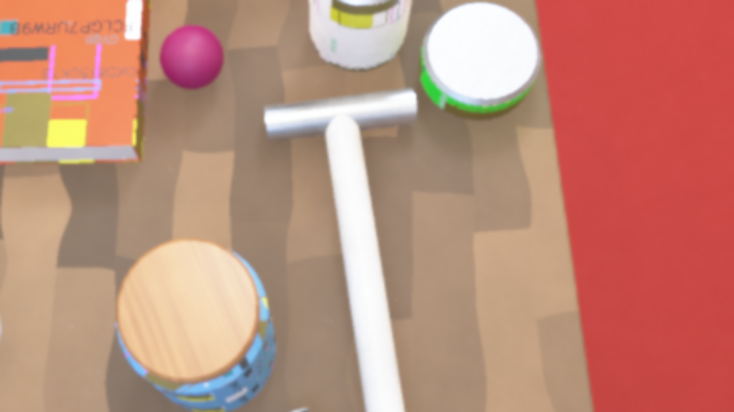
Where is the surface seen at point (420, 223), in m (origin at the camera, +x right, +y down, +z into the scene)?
(0.038, 0.013, 0.696)

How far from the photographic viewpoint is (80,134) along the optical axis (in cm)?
66.8

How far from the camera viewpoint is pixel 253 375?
0.577 metres

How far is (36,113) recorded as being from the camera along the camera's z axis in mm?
672

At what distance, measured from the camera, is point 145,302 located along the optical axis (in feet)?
1.729

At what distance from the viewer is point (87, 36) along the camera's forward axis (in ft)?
2.274

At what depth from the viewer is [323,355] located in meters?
0.663

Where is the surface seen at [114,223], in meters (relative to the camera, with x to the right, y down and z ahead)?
(-0.186, 0.014, 0.684)

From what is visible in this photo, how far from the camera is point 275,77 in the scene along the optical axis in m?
0.727

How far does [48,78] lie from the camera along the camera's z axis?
681mm

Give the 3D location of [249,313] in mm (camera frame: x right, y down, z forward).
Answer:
(-66, 60, 528)

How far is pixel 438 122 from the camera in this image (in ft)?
2.367

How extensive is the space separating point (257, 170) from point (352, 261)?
4.12 inches
